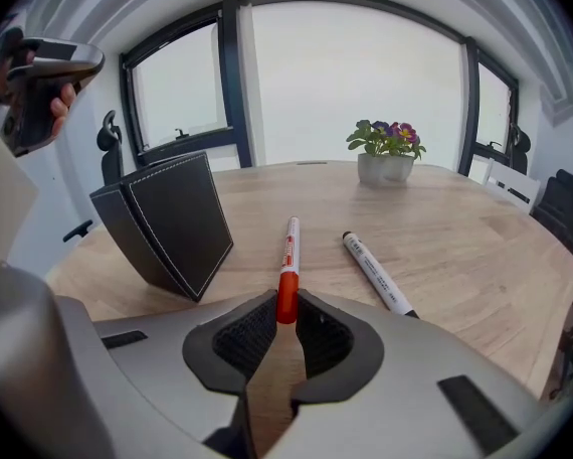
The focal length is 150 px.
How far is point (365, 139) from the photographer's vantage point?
27.5 centimetres

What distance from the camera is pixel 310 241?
187 millimetres

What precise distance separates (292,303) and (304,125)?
3.088ft

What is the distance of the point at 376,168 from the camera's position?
0.301m

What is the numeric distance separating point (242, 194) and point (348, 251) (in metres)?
0.264

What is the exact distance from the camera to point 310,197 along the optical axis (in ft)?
0.950

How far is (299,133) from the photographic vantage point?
0.798m

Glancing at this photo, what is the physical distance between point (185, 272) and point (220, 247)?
2.12 inches

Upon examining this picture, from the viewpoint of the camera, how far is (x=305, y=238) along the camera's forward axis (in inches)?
7.60

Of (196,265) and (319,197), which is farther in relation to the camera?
(319,197)

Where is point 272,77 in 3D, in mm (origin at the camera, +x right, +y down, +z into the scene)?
(-79, -847, 611)

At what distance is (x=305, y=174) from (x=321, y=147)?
0.554m

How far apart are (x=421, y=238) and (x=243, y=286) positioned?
0.749 ft

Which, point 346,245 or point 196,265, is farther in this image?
point 346,245

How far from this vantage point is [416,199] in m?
0.250

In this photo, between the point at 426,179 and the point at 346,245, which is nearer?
the point at 346,245

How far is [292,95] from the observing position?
0.669m

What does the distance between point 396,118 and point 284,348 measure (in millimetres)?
1183

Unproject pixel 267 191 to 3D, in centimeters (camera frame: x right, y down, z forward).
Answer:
(-4.3, -8.6, 33.7)

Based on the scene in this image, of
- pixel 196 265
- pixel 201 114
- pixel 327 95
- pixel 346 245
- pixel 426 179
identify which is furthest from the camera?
pixel 201 114

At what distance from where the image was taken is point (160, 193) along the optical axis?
0.085 meters

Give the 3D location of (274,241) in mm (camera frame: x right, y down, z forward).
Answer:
(-15, 15, 195)

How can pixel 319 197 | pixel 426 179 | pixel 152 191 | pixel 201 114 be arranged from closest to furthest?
pixel 152 191 → pixel 319 197 → pixel 426 179 → pixel 201 114
